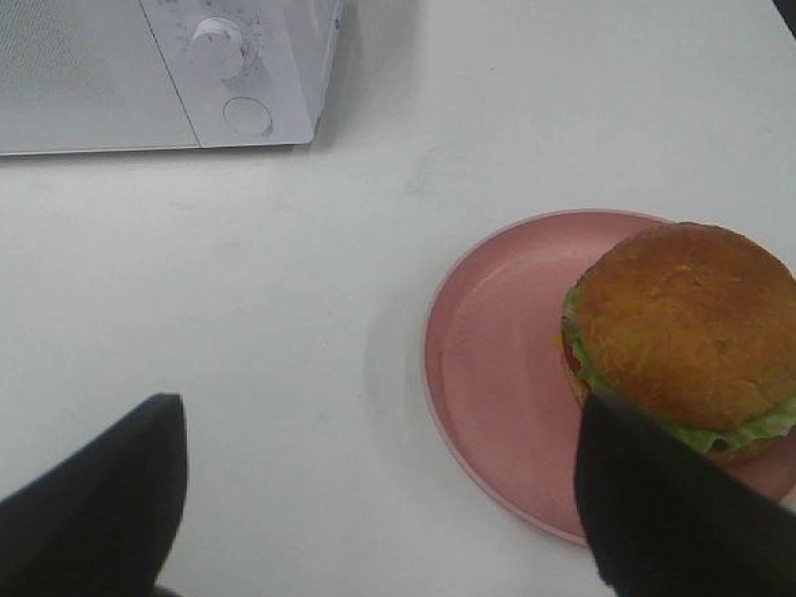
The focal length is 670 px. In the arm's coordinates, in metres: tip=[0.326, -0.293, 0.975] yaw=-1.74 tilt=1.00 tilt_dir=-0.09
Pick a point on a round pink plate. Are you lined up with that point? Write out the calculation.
Round pink plate: pixel (488, 371)
Where the gripper would land if lowered vertically: below the image
Gap right in the image ≈ 0.043 m
Gap up in the image ≈ 0.137 m
Image right, in the arm's axes = (cos(yaw), sin(yaw)) = (cos(-1.74), sin(-1.74)) = (-0.168, -0.986)
Image up, in the arm's axes = (-sin(yaw), cos(yaw)) = (0.986, -0.168)
Move = gap right * image right + gap up * image up = 0.043 * (-0.168, -0.986) + 0.137 * (0.986, -0.168) = (0.128, -0.065) m
Target = tip + move = (0.326, -0.293) + (0.128, -0.065) = (0.454, -0.358) m
Length of the move = sqrt(0.128^2 + (-0.065)^2) = 0.144 m
Lined up (within 0.02 m)? 0.144 >= 0.02, so no
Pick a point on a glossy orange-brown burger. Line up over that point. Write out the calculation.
Glossy orange-brown burger: pixel (690, 326)
Where the gripper would land if lowered vertically: below the image
Gap right in the image ≈ 0.125 m
Gap up in the image ≈ 0.108 m
Image right, in the arm's axes = (cos(yaw), sin(yaw)) = (cos(-1.74), sin(-1.74)) = (-0.168, -0.986)
Image up, in the arm's axes = (-sin(yaw), cos(yaw)) = (0.986, -0.168)
Move = gap right * image right + gap up * image up = 0.125 * (-0.168, -0.986) + 0.108 * (0.986, -0.168) = (0.085, -0.141) m
Target = tip + move = (0.326, -0.293) + (0.085, -0.141) = (0.411, -0.434) m
Length of the move = sqrt(0.085^2 + (-0.141)^2) = 0.165 m
Lined up to begin with (within 0.02 m)? 0.165 >= 0.02, so no
